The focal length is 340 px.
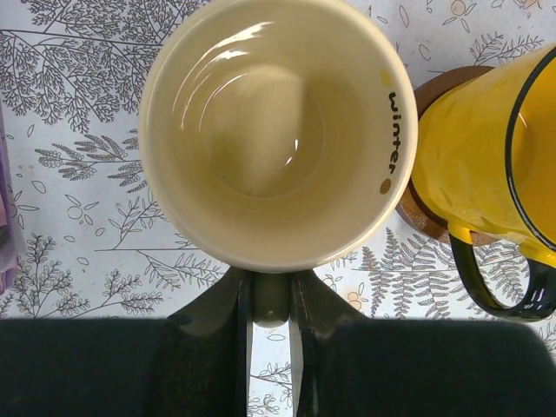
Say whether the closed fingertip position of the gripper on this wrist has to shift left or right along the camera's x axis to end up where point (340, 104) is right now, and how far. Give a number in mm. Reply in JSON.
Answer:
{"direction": "right", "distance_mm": 27}

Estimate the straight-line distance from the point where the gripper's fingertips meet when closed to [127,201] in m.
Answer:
0.102

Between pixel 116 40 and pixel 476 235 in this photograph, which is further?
pixel 476 235

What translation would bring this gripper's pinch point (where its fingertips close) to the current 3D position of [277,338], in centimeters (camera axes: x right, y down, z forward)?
(0.2, 6.2, 6.7)

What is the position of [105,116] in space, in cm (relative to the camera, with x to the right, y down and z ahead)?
(-9.9, -5.5, 19.1)

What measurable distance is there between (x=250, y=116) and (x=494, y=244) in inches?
7.38

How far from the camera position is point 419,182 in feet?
0.626

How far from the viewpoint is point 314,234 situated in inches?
4.49

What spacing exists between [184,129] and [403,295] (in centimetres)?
17.5

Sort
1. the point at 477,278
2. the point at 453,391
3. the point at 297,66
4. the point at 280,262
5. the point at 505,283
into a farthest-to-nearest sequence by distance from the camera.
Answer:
the point at 505,283 → the point at 477,278 → the point at 297,66 → the point at 280,262 → the point at 453,391

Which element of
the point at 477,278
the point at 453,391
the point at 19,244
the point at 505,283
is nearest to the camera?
the point at 453,391

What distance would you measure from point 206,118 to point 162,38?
0.304 feet

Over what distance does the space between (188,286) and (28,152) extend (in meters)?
0.119

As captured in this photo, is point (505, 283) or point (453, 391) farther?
point (505, 283)

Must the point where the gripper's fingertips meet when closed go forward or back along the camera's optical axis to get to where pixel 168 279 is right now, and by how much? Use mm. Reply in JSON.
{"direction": "forward", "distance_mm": 56}

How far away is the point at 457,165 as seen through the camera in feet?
0.488

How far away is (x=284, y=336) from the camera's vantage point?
21.6 centimetres

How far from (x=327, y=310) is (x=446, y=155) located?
4.43 inches

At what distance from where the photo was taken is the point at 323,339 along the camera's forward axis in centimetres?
4.4

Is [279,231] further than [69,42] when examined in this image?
No

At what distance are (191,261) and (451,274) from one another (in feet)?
0.553

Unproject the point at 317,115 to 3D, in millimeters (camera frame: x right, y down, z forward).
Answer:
(15, -40, 140)

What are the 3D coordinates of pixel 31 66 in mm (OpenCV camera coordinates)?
(-137, -81, 184)

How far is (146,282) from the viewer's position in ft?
0.669

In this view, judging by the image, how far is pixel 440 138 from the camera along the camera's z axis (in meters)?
0.163

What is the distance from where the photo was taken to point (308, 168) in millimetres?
145

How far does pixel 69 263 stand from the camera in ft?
0.650
